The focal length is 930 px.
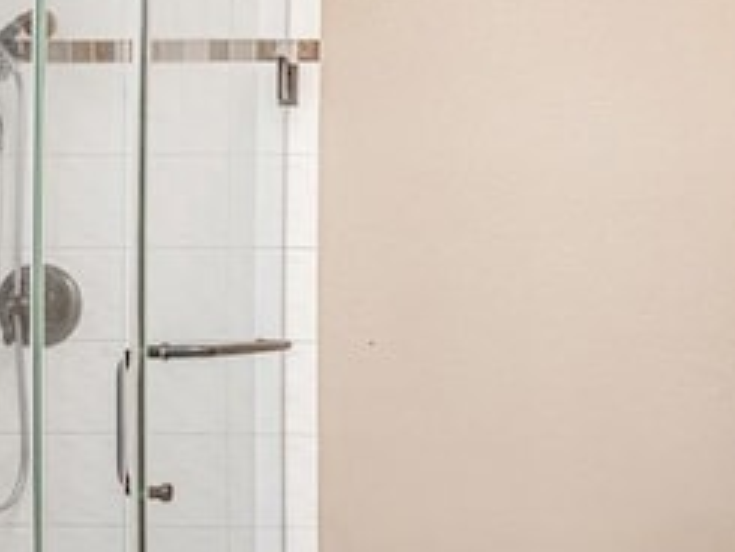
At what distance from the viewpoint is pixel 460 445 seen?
2.11 m

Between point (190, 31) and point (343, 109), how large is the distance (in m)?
0.44

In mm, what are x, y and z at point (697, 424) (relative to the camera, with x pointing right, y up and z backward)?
(739, -334, -1987)

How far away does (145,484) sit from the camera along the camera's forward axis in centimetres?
166

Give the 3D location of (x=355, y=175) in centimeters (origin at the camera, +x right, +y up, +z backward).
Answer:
(-1, 22, -218)

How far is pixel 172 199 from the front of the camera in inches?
69.2

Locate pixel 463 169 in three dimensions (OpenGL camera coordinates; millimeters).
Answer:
(225, 238, -2126)

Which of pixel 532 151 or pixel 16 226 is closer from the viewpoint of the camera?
pixel 16 226

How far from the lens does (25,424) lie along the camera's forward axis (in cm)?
152

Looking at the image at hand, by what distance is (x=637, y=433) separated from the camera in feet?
6.63

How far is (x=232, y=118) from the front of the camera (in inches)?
77.6

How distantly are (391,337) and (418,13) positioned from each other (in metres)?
0.73

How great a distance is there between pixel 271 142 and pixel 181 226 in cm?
42

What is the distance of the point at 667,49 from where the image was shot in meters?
2.03

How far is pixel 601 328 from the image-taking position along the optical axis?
6.71ft

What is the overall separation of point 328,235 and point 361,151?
203 mm

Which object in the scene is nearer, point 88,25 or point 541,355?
point 88,25

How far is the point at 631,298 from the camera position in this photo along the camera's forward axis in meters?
2.03

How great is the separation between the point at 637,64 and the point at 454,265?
24.1 inches

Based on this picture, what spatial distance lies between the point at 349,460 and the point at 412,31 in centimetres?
98

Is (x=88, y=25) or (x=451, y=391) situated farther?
(x=451, y=391)
